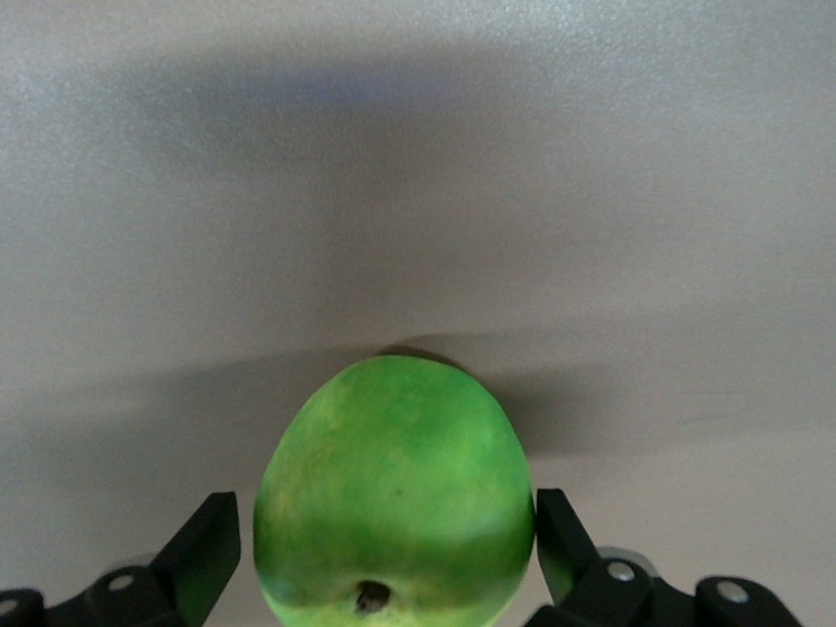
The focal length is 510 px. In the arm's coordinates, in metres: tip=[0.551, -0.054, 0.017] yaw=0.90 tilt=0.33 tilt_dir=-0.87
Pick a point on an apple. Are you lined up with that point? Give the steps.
Apple: pixel (392, 504)
Spot straight below the gripper: (394, 451)
Gap right in the picture ≈ 0.007 m
Gap up in the picture ≈ 0.033 m, ignoring height (the point only appears below the landing spot because of the viewpoint)
Picture right, in the arm's axes = (cos(yaw), sin(yaw)) = (cos(0.90), sin(0.90)) = (0.622, 0.783)
Picture up, in the arm's axes = (-sin(yaw), cos(yaw)) = (-0.783, 0.622)
Move = gap right × picture right + gap up × picture up = 0.007 × (0.622, 0.783) + 0.033 × (-0.783, 0.622) = (-0.021, 0.026) m
Goal = tip + move = (0.551, -0.054) + (-0.021, 0.026) = (0.530, -0.028) m
Distance to move = √((-0.021)² + 0.026²) = 0.033 m
Lined up (within 0.02 m)? 0.033 ≥ 0.02, so no
